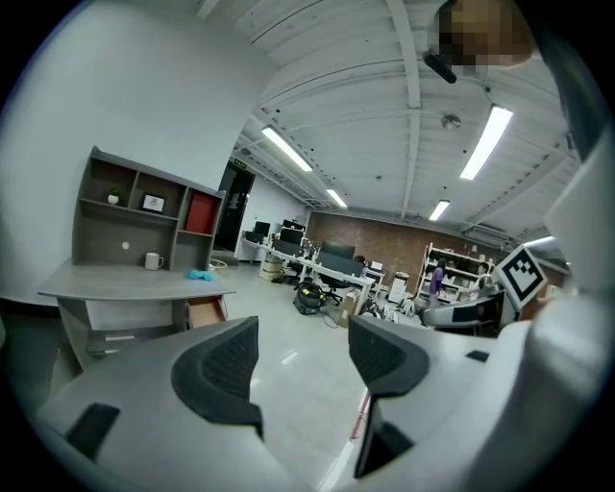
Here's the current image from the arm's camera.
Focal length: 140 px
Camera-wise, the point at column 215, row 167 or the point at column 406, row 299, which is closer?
The point at column 215, row 167 is nearer.
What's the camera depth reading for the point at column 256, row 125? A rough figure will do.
Depth: 2.1 meters.
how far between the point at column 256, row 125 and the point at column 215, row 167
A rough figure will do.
My estimate is 2.0 meters.
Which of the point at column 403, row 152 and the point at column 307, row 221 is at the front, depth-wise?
Looks like the point at column 403, row 152.
